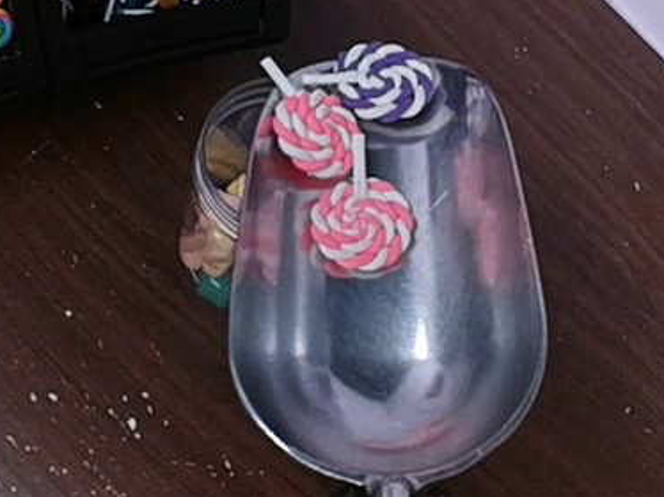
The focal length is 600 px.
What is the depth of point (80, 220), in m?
0.283
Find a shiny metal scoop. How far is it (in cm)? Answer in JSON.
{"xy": [386, 380], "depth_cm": 10.5}
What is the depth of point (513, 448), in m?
0.318
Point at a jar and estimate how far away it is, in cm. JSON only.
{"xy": [224, 149], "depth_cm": 21.6}
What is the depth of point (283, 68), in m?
0.364
